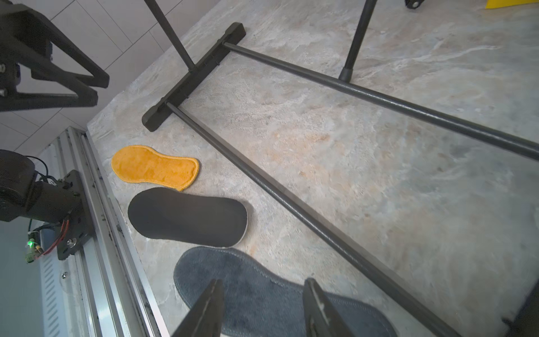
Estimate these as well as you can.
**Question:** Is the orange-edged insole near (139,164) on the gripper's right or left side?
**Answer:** left

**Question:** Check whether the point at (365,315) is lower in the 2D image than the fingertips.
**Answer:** yes

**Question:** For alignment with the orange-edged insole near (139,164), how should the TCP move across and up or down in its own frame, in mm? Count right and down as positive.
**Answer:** -252, 60

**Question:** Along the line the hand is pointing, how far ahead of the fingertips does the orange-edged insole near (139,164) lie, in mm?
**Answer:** 293

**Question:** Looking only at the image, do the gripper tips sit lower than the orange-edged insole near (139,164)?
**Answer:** yes

